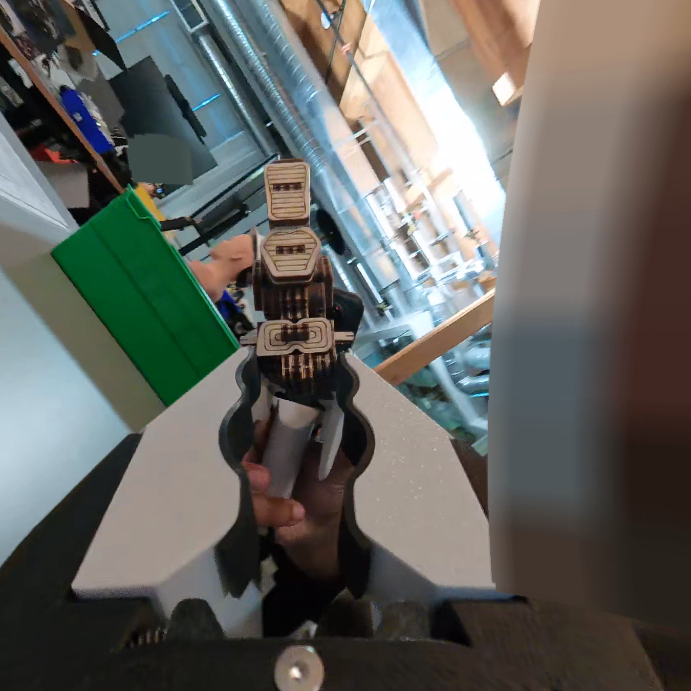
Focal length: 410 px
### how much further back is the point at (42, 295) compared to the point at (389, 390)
20.0 centimeters

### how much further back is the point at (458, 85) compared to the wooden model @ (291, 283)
253.9 centimeters

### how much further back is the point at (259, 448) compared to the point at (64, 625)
21.3 centimeters

